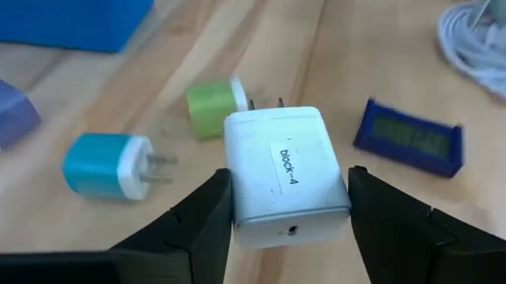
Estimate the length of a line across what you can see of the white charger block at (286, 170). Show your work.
Actual span ≈ 4.8 cm
Edges: (279, 108), (296, 243)
Apparent span = √((296 - 279)² + (243 - 108)²) = 136 px
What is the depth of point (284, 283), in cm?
14.8
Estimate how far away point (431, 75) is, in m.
0.261
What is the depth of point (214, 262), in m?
0.078
